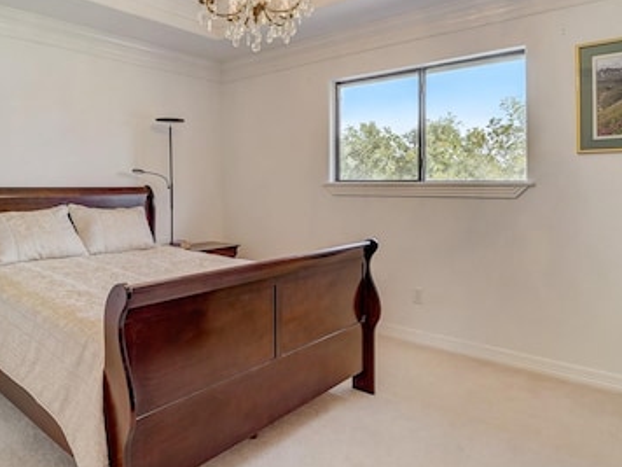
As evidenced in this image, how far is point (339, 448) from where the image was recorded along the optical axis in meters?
2.43

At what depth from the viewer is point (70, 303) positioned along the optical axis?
218 cm

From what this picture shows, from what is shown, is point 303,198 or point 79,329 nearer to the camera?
point 79,329

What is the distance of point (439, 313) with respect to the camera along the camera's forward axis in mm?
3862

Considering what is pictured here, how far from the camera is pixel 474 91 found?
3.66 m

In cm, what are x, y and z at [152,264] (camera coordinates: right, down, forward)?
(-108, 20, 321)

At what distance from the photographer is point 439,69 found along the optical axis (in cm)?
379

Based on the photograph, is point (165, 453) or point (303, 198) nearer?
point (165, 453)

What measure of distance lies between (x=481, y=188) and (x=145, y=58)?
3110 millimetres

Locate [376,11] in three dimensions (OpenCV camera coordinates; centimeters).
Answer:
(49, -170, 361)

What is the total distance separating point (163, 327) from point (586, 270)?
2707 mm

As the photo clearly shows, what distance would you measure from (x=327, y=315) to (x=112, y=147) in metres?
2.61

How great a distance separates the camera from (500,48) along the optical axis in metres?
3.40

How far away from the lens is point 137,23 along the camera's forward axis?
363 centimetres

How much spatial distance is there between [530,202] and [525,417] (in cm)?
136

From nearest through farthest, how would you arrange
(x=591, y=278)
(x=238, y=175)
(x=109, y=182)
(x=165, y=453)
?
(x=165, y=453) < (x=591, y=278) < (x=109, y=182) < (x=238, y=175)

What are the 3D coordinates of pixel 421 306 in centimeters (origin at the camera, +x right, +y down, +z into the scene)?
(83, 54, 394)

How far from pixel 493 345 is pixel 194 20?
11.2ft

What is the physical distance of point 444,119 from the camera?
3.82 m

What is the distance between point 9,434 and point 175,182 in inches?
107

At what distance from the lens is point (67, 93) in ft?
12.2

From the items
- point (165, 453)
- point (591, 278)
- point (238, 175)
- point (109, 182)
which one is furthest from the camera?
point (238, 175)
